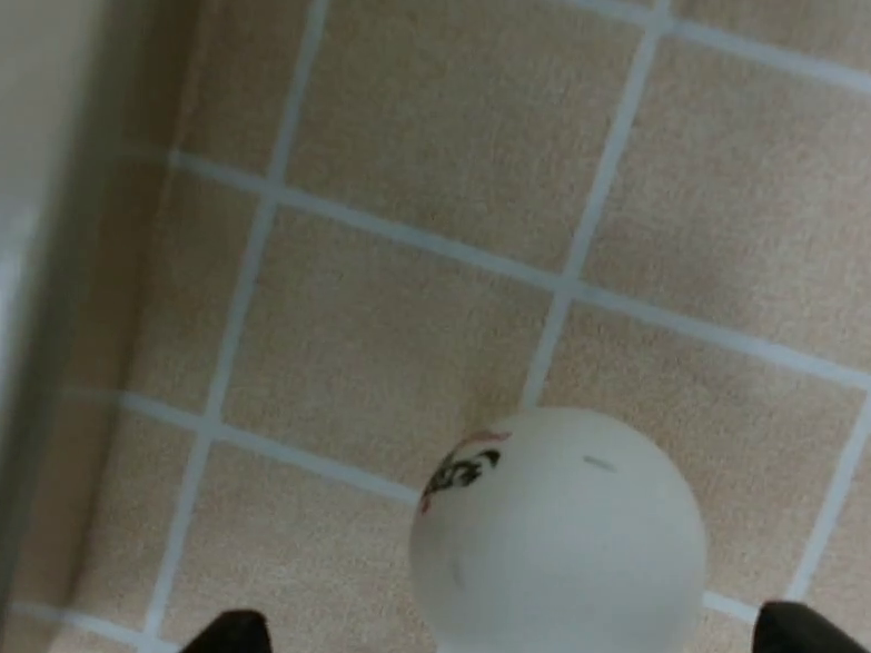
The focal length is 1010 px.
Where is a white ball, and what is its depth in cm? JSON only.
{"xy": [557, 526], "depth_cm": 11.9}
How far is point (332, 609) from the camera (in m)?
0.17
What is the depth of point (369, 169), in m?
0.15
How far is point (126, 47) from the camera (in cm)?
7.3
